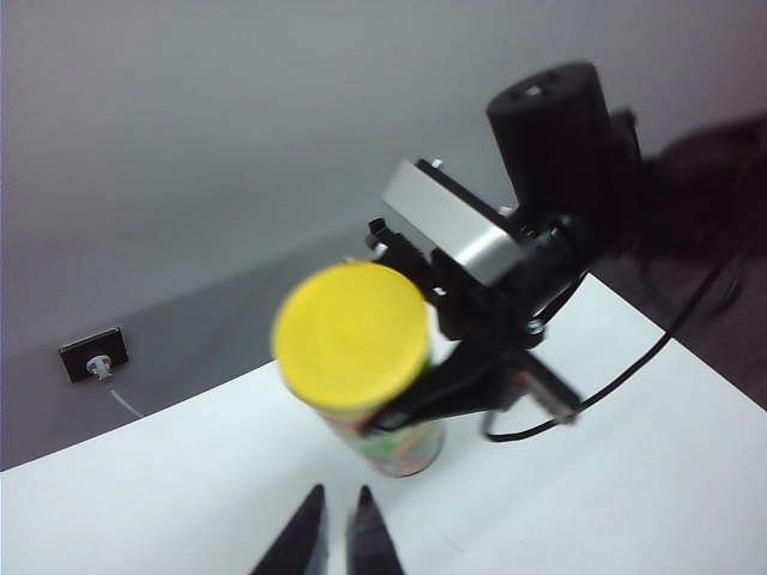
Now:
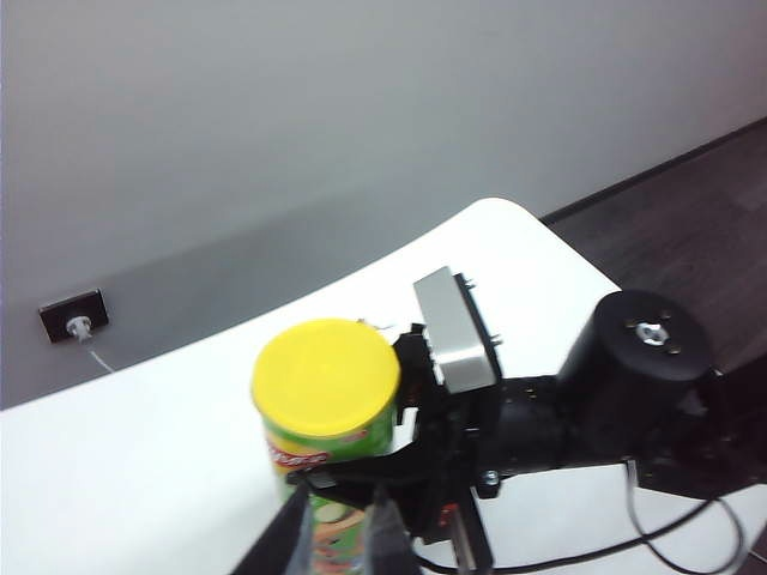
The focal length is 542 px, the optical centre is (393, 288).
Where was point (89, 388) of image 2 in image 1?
[112, 436]
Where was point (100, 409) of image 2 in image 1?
[123, 457]
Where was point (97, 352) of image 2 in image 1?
[117, 391]
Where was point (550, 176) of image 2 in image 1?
hidden
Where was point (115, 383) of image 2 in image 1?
[138, 430]
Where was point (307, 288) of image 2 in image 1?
hidden
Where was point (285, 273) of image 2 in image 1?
hidden
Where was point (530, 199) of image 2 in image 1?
hidden
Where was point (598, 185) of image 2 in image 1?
hidden
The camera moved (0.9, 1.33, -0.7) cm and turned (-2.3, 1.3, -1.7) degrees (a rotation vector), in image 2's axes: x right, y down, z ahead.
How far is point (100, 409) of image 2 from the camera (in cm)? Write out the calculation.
Same point in image 1: (123, 457)
Lens distortion: small
Without the rotation = (123, 457) rotated by (2.3, -1.3, 1.7) degrees = (106, 427)
Parallax in y = 427 - 409 = 18 px
Pixels from centre = 427 - 288 = 139 px
Depth = (focal length * move down - pixels from centre * move ahead) / parallax = (542 * 1.33 - 139 * (-0.7)) / 18 = (720.86 - (-97.3)) / 18 = 818.16 / 18 = 45.5 cm
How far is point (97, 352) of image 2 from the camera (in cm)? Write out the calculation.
Same point in image 1: (117, 391)
Lens distortion: small
Without the rotation = (117, 391) rotated by (2.3, -1.3, 1.7) degrees = (101, 361)
Parallax in y = 361 - 352 = 9 px, too small to triangulate
Depth by eye ~ 95.0 cm
